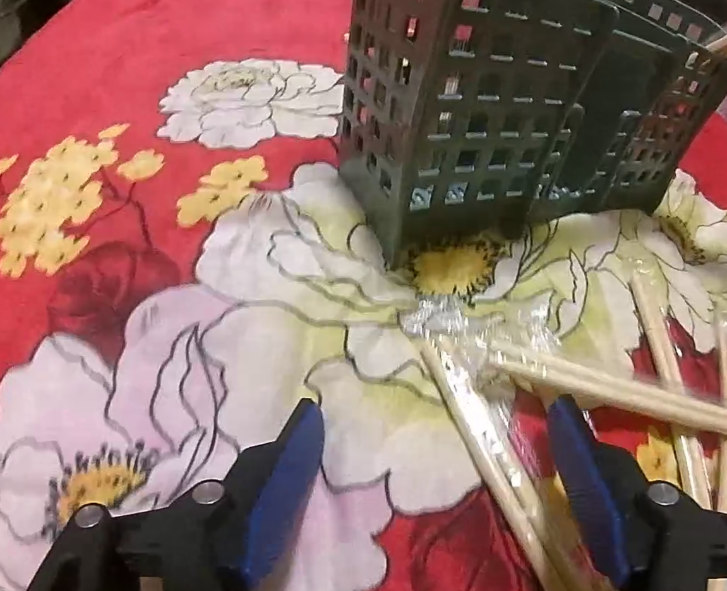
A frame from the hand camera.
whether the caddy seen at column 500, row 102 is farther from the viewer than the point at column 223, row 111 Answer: nope
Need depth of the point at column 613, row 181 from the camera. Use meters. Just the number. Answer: 0.178
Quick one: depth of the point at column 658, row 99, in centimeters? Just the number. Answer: 13.8
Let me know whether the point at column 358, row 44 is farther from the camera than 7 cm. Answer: yep
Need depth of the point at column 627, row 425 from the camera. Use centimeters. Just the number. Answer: 12.2
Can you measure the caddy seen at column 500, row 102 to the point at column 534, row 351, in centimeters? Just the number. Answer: 8.2
